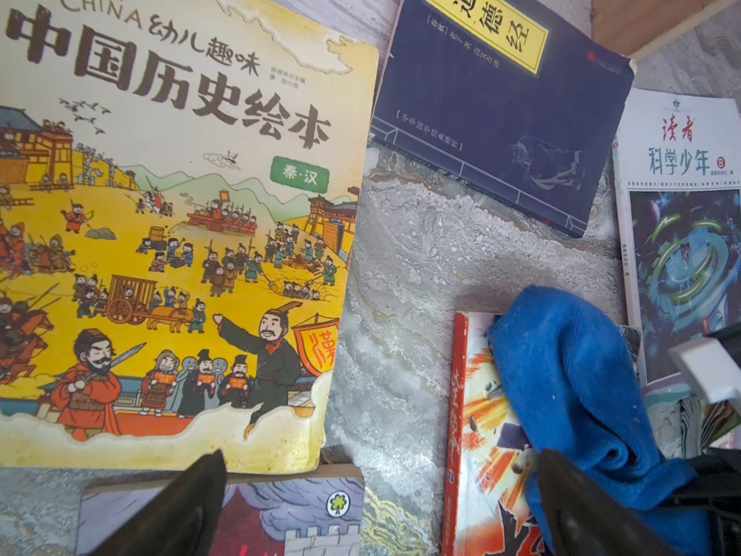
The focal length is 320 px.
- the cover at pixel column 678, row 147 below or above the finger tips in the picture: above
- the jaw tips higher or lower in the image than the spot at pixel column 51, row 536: higher
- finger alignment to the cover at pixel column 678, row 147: 0.280 m right and 0.058 m up
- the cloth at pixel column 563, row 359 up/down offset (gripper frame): 0.045 m down
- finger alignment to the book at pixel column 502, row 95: 0.082 m right and 0.096 m up
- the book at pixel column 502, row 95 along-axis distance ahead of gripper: 0.190 m
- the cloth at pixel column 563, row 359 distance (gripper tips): 0.160 m
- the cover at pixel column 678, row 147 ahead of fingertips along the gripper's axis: 0.263 m
